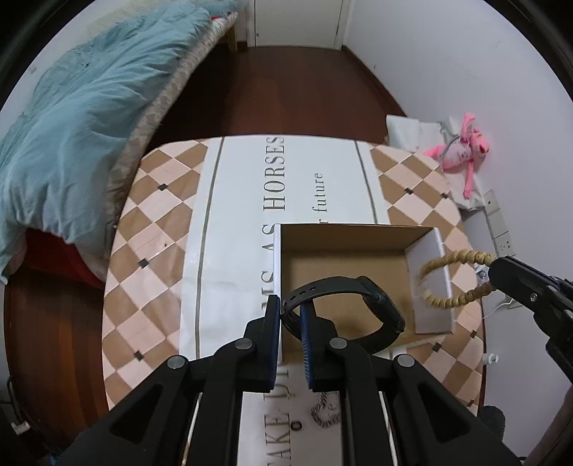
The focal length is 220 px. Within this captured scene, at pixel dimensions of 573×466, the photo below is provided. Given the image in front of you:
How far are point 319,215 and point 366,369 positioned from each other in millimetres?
231

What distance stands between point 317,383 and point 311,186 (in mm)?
264

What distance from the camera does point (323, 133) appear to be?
96.4 centimetres

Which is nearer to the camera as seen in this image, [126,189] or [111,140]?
[111,140]

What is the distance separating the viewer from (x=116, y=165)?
0.994 ft

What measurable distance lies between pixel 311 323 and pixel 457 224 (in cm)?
34.8

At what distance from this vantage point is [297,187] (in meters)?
0.294

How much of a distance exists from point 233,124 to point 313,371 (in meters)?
1.132

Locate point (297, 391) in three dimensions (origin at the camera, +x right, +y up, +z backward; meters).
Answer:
(0.010, -0.160, -0.199)

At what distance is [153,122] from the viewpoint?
0.390 metres

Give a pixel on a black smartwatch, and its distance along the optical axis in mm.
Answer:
(357, 311), 235 mm

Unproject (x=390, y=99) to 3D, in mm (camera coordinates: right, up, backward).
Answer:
(662, 930, -1085)

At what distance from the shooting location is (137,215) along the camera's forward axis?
0.263 meters

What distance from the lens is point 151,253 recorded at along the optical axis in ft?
0.804

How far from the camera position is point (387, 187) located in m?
0.306

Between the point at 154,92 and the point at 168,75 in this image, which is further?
the point at 168,75

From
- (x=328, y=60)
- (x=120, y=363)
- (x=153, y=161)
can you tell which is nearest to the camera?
(x=120, y=363)

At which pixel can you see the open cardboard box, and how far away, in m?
(343, 266), 0.254 m

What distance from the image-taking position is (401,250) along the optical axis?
0.866ft
